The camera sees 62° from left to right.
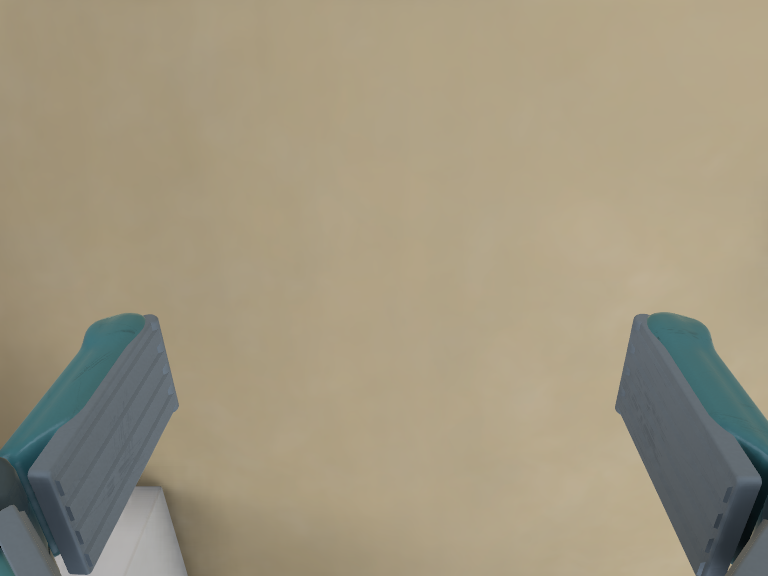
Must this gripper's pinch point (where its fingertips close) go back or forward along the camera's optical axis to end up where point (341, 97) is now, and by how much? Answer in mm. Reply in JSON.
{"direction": "forward", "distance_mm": 184}

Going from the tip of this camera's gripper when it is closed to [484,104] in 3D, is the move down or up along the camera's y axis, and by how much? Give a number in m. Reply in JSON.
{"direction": "up", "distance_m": 0.108}

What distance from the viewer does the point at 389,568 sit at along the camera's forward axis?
1.674 ft

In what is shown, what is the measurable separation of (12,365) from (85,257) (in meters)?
0.104

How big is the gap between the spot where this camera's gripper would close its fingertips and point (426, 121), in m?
0.215

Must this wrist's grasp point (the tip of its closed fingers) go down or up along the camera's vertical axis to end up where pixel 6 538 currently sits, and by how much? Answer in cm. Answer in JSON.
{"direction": "down", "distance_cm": 1.8}

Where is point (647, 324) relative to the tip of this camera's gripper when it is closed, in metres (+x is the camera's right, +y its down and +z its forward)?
(0.049, -0.008, -0.012)

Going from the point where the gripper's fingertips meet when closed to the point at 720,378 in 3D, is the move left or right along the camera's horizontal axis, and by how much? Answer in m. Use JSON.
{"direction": "right", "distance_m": 0.055}

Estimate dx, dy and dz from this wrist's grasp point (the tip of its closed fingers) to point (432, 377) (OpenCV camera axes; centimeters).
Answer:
(2.9, 4.3, 27.4)

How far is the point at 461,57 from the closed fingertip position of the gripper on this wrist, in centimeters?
21.8

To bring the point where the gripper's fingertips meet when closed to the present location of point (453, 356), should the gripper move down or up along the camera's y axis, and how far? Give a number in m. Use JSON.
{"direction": "down", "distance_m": 0.028}

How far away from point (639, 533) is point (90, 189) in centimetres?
45.1

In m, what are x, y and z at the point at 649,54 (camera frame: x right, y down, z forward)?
(0.128, -0.113, 0.306)

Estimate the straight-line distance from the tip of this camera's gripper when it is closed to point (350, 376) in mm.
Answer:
279

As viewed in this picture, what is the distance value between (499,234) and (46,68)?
0.249 meters

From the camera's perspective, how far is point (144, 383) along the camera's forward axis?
123 mm

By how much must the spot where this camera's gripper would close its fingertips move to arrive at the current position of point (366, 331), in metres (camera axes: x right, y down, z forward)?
(-0.013, 0.012, 0.257)

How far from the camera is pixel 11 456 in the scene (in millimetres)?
97

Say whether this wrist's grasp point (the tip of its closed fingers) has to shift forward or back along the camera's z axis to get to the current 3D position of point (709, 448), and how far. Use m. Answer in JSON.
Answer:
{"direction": "back", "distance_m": 0.038}

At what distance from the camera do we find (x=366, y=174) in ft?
1.116
